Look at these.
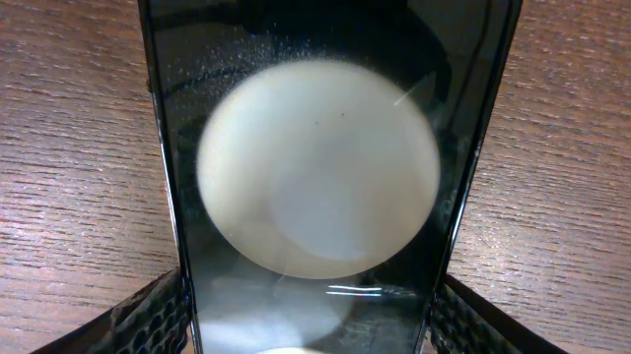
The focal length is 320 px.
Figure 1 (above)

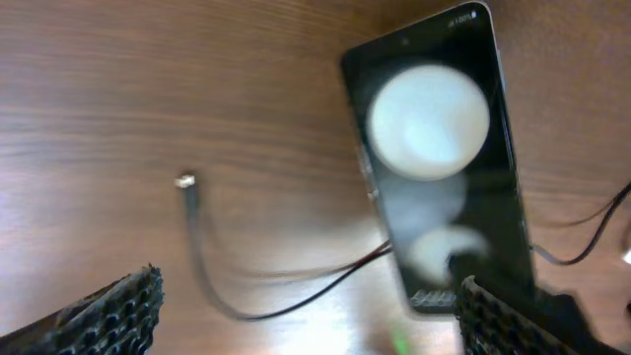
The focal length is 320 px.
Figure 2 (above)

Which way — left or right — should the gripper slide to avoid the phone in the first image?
left
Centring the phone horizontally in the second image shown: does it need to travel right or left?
left
